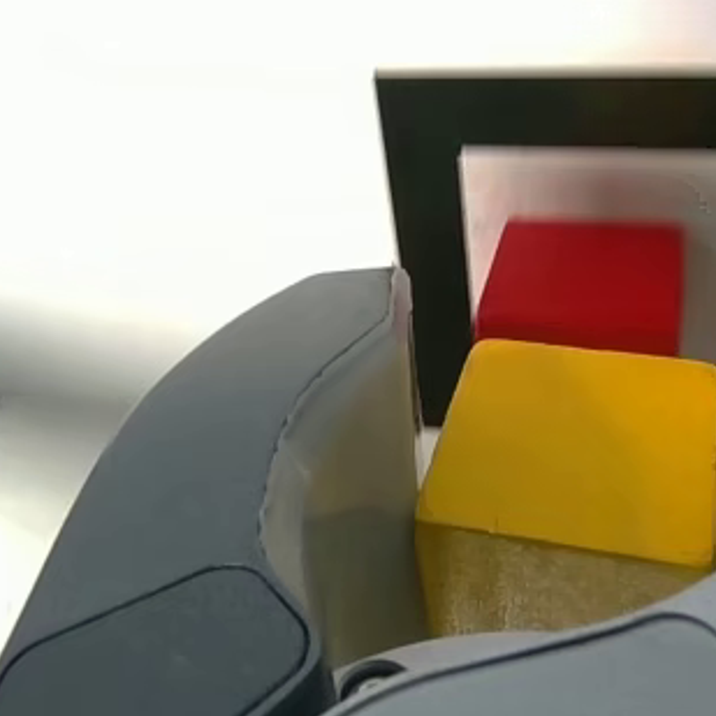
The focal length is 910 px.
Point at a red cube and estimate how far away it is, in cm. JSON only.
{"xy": [578, 283], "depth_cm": 18.5}
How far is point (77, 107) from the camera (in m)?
0.222
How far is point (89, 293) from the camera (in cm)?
26.2
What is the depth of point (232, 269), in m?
0.242
